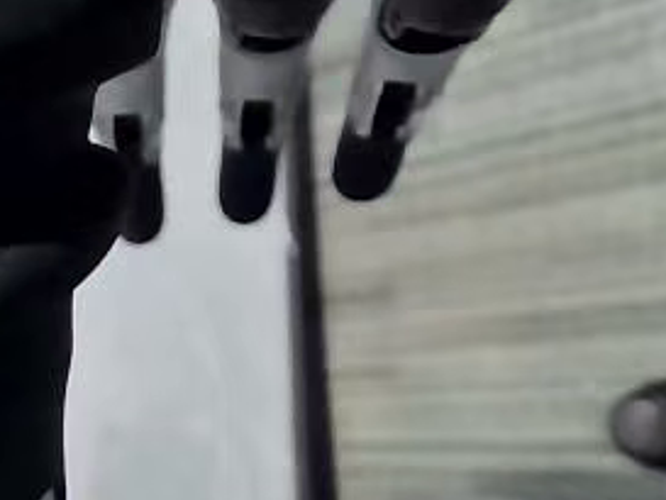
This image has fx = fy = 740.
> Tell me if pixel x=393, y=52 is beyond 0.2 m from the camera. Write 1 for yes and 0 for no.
0
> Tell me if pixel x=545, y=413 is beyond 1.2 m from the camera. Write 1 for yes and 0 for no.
0
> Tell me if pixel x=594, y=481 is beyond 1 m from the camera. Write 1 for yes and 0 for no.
0
